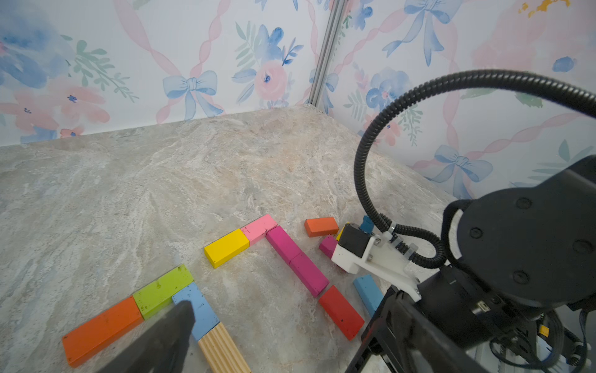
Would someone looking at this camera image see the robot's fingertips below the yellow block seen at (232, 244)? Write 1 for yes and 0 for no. 1.
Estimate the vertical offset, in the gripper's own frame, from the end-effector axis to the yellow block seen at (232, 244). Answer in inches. The up/down offset of the yellow block seen at (232, 244) from the tool axis, in the tool frame, is 4.7 inches down.
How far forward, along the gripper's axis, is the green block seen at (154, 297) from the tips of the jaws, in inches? The approach depth from the fingertips to the green block seen at (154, 297) is about 4.0 inches.
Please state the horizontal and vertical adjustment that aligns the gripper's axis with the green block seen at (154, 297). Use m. The alignment correction needed for the green block seen at (154, 297) in the gripper frame is 0.162 meters left and 0.125 meters down.
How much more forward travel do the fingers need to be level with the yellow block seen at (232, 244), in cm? To be level with the yellow block seen at (232, 244), the gripper must still advance 18.1 centimeters.
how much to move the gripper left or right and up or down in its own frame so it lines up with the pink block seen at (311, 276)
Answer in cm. To line the gripper up with the pink block seen at (311, 276) in its own frame, it should move 2.6 centimeters right and 15.6 centimeters down.
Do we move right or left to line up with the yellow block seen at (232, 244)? To reach the yellow block seen at (232, 244), the hand has to go left.
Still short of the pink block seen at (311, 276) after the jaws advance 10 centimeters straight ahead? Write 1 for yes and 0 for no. 1
